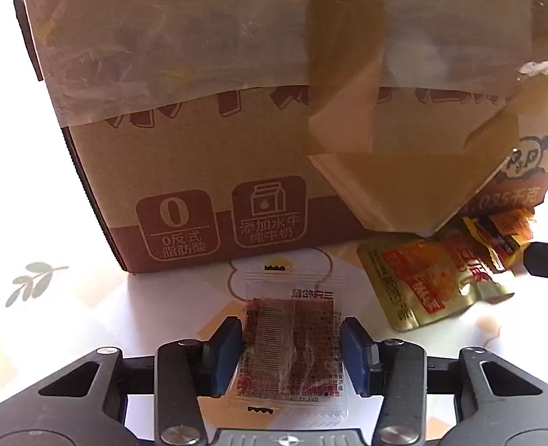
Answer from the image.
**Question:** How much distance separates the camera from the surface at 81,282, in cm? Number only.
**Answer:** 19.3

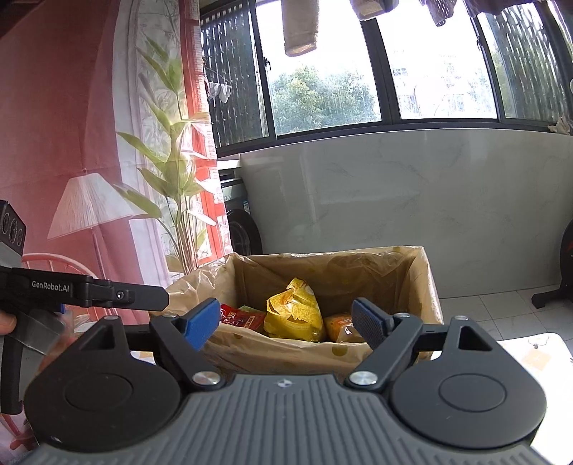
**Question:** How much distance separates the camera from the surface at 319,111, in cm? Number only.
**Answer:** 148.1

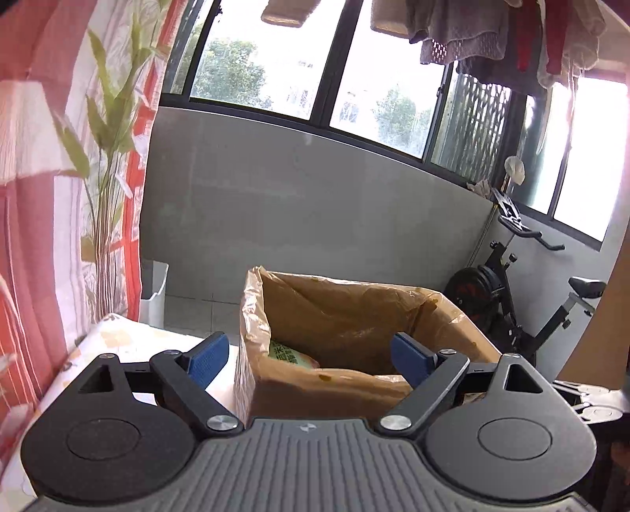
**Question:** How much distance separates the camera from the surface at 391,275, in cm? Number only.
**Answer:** 182.9

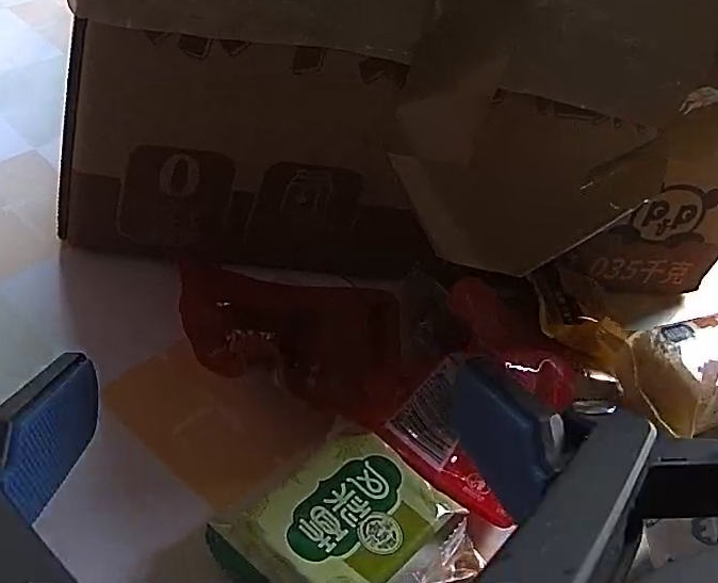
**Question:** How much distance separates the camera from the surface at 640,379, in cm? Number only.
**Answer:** 28.3

